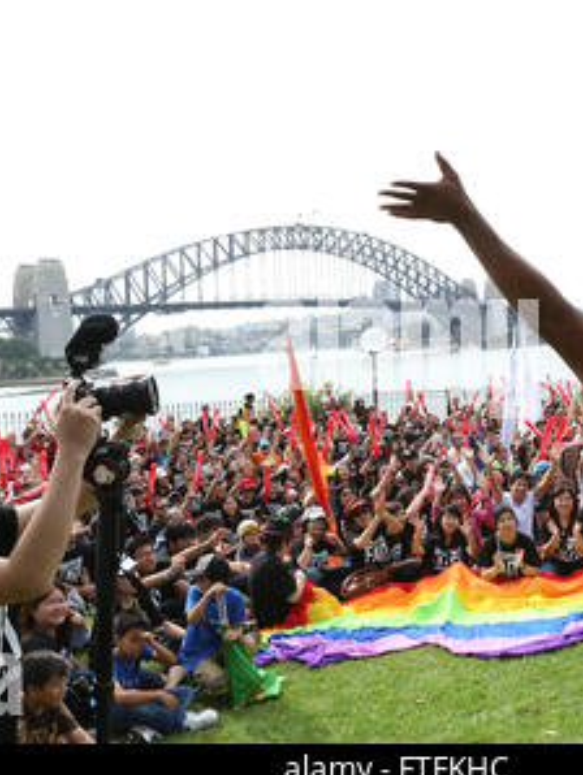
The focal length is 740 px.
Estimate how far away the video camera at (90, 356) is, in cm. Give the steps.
Opposite edges: (85, 317), (148, 416)
Real span: about 33.2 cm
Span in pixels = sqrt((148 - 85)^2 + (416 - 317)^2) = 117 px
Distance = focal length * real span / span in pixels = 740 * 33.2 / 117 = 210.0 cm
